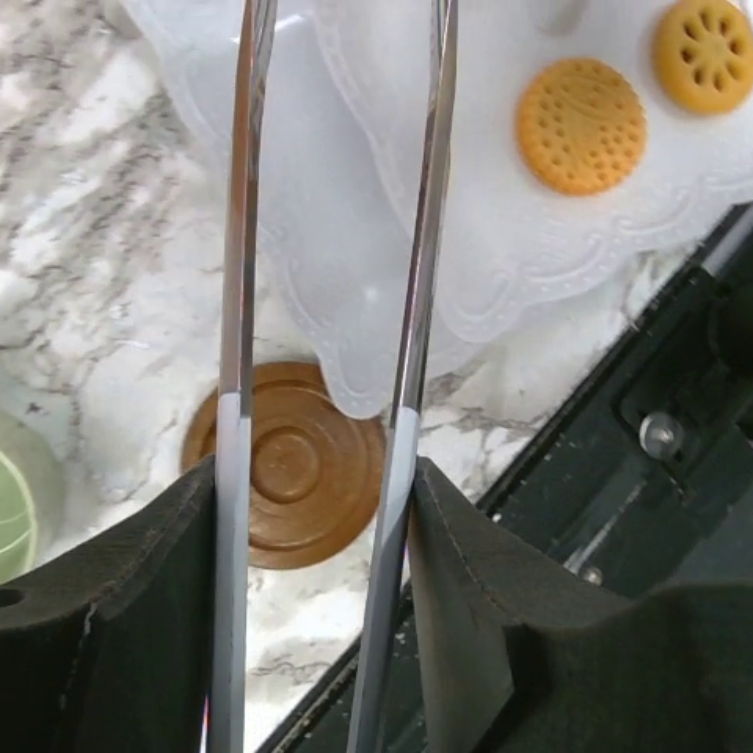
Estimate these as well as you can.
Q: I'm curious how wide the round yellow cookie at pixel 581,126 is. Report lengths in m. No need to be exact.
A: 0.05m.
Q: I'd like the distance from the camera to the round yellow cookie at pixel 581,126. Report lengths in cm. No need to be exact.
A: 24cm.
